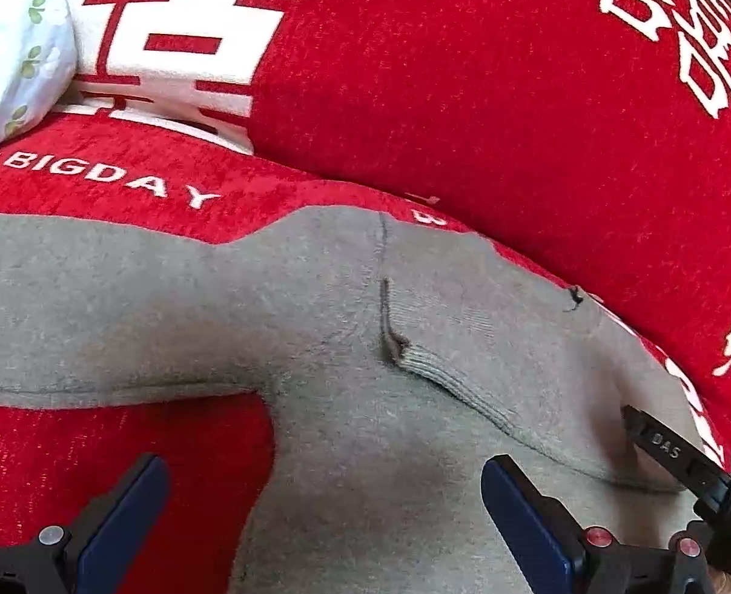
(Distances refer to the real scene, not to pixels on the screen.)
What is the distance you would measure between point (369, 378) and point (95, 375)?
12.2 cm

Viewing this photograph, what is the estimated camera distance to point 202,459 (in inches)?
5.08

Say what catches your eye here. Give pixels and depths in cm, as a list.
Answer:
- red seat cover (138, 437): 12.7 cm
- red back cushion (502, 85): 27.1 cm
- grey sweater (381, 479): 13.4 cm

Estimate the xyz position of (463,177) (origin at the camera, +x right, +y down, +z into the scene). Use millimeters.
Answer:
(92, -112, 328)

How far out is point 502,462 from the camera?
9.6 cm

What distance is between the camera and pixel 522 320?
0.267 meters

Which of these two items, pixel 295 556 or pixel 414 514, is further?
pixel 414 514

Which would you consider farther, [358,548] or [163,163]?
[163,163]

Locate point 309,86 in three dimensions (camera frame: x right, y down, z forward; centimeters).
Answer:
(-4.3, -18.4, 28.5)

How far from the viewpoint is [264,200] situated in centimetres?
30.3

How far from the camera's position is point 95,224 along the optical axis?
18.8 cm

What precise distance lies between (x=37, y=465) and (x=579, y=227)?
442mm

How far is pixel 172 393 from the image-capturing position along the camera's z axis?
13.3 centimetres

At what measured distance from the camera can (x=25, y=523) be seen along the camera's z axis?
8.1 cm

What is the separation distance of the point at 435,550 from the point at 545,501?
68 millimetres

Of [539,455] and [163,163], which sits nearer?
[539,455]

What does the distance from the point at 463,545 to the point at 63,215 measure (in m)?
0.292

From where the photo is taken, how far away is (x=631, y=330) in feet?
1.313
